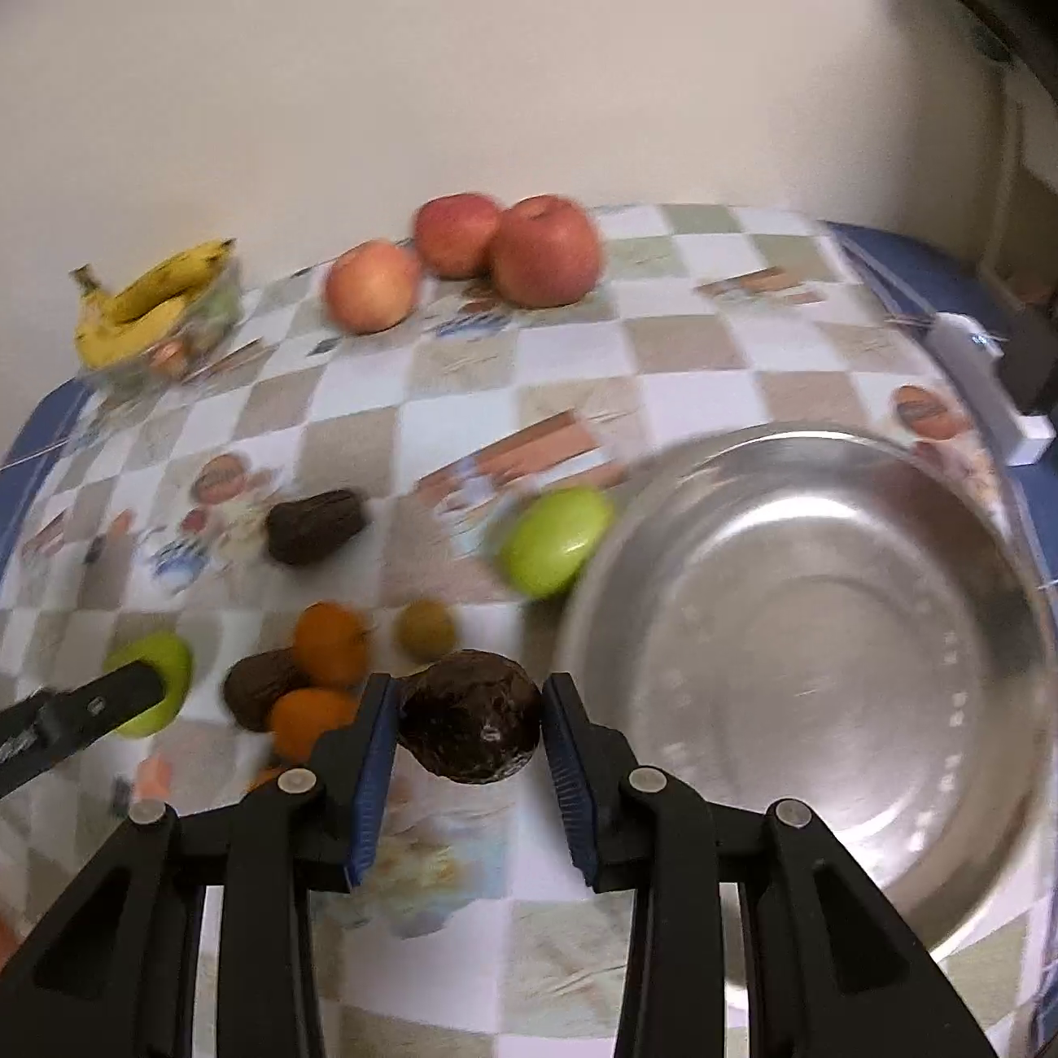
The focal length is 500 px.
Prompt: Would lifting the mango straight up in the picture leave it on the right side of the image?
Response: no

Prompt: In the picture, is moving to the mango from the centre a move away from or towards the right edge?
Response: away from

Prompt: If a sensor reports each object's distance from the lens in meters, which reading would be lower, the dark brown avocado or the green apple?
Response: the dark brown avocado

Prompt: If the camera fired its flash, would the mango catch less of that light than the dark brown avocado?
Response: yes

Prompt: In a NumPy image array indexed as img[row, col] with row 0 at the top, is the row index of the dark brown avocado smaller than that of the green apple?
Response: no

